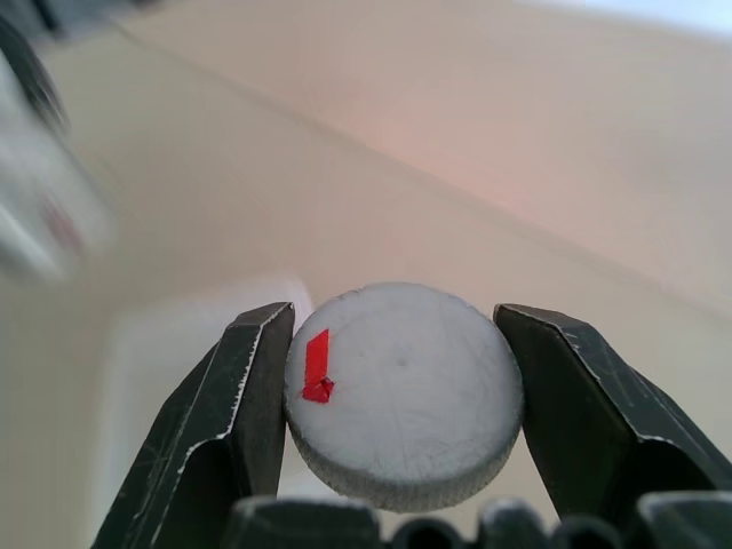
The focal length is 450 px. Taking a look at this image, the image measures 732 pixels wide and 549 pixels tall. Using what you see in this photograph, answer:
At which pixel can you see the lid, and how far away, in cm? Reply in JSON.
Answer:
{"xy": [402, 391], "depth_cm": 8.2}

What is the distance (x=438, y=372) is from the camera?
3.35 inches

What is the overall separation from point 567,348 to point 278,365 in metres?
0.051

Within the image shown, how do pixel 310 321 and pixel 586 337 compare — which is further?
pixel 310 321

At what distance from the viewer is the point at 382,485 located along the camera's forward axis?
7.3cm

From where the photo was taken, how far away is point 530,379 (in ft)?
0.280

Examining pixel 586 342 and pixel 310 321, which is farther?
pixel 310 321

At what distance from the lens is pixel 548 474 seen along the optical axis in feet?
0.256

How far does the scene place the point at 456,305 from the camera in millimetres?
97

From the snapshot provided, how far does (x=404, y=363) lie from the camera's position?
87mm

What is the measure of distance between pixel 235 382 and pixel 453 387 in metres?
0.039

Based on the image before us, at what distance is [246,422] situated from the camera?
0.064 m

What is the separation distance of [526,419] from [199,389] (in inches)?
2.36

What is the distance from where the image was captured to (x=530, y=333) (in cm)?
8.7

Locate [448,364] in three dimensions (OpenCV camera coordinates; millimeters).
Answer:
(16, 17, 86)

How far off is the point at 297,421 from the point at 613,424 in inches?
1.97

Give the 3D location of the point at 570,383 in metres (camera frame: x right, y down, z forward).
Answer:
(0.032, 0.017, 0.071)
